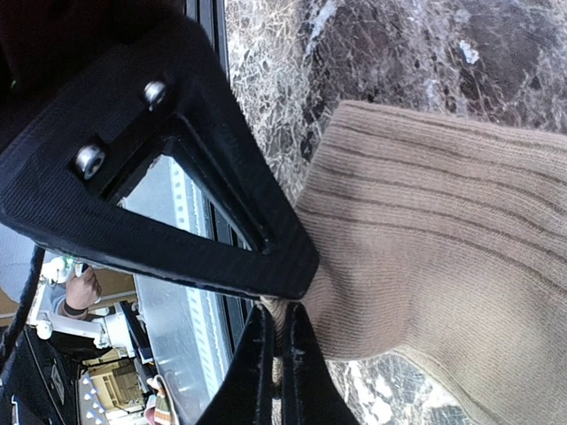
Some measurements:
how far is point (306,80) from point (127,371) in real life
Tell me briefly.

Straight-line distance, point (127,371) to point (306,80): 417.6 centimetres.

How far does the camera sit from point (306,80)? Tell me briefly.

The depth at point (306,80) is 12.3 centimetres.

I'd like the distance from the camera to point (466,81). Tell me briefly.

The distance between the lens and point (466,81) is 6.9 centimetres.

